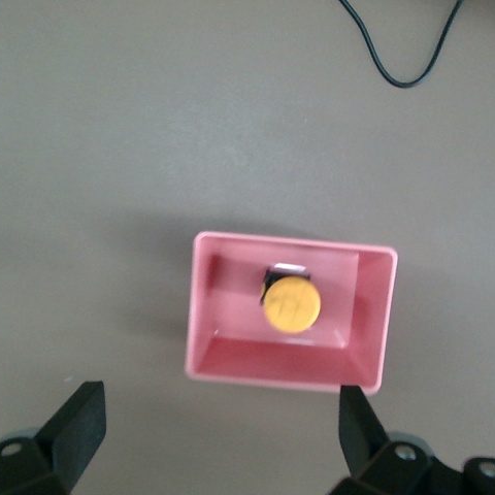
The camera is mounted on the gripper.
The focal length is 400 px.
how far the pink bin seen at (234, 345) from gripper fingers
18.5 cm
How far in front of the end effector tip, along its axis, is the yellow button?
11.3 cm
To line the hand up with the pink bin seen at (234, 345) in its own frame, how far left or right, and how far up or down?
left 0.3 cm, down 4.6 cm
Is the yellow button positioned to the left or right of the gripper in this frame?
right
